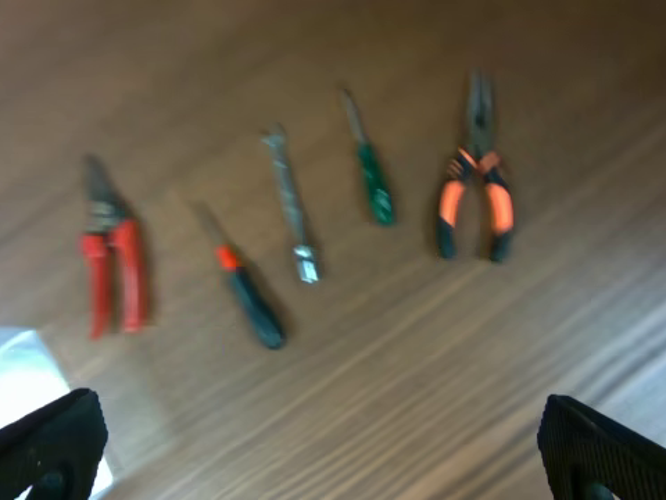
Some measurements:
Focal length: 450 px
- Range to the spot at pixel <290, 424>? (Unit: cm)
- 37.1 centimetres
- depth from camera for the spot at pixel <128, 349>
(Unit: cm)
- 38.9 centimetres
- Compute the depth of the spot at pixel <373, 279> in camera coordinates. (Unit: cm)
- 38.4 centimetres
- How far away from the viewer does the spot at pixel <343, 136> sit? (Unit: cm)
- 40.4 centimetres
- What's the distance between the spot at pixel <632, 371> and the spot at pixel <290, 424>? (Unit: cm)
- 27.6 centimetres
